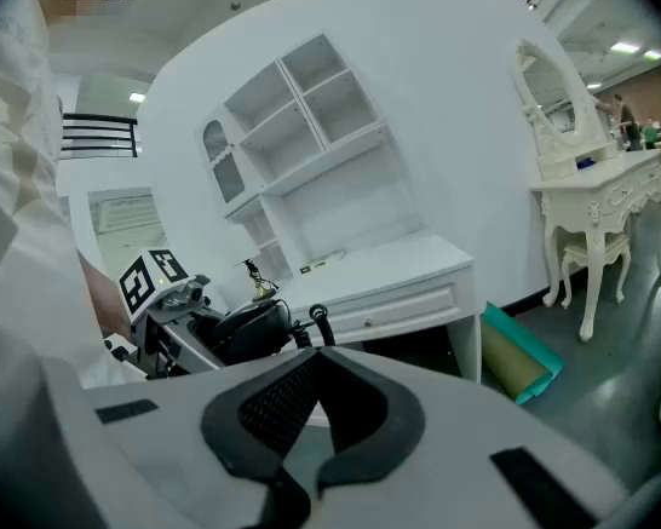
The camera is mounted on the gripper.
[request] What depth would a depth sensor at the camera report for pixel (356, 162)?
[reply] Seen from the camera, pixel (356, 162) lies at a depth of 88.7 cm.
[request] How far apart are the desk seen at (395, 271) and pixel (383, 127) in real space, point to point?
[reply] Straight-line distance, the desk seen at (395, 271) to pixel (383, 127): 59.3 cm.
